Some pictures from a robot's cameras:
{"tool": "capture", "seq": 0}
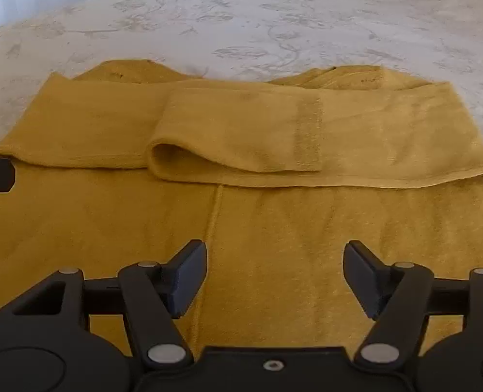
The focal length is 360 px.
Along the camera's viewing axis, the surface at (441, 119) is 263mm out.
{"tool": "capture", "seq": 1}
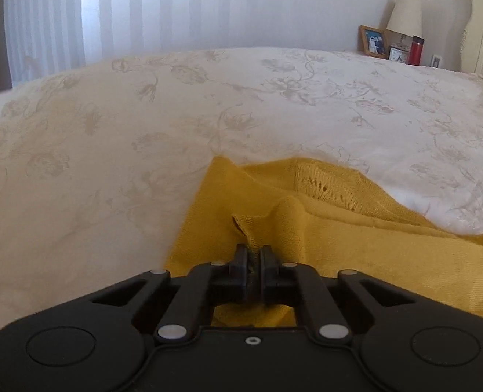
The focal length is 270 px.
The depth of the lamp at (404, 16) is 957mm.
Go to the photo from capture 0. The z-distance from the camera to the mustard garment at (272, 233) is 196mm.
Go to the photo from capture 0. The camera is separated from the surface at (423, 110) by 276mm.
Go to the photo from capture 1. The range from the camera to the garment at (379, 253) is 153mm.
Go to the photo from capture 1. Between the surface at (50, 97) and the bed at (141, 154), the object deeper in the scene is the surface at (50, 97).
